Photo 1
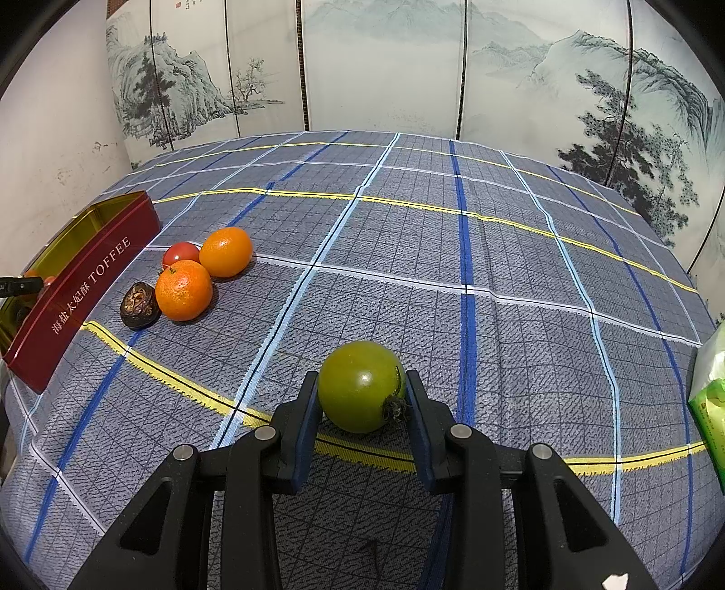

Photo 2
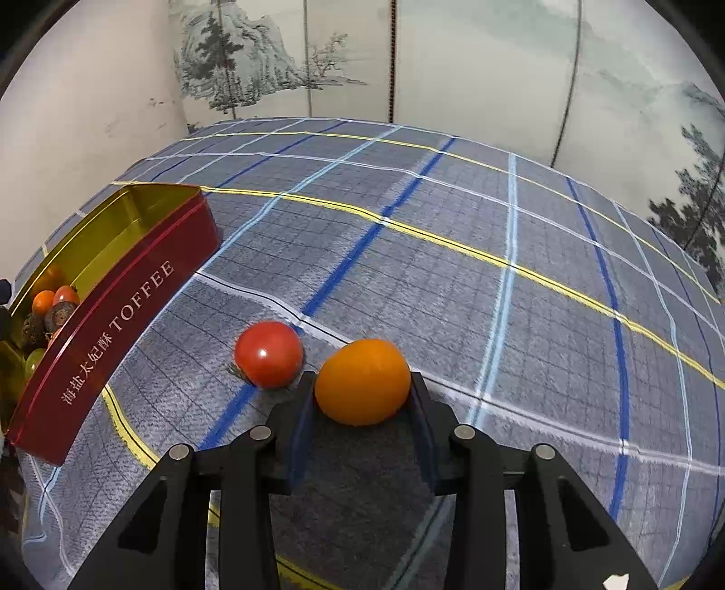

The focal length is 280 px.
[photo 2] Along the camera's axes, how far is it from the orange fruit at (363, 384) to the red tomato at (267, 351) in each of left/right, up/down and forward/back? Left by 4.0 centimetres, then up by 0.9 centimetres, then forward by 1.5 centimetres.
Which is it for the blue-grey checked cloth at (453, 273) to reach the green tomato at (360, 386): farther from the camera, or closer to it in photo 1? Closer.
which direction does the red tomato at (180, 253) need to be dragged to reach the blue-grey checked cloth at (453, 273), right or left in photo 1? Right.
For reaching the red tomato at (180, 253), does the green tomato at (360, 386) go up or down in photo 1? Up.
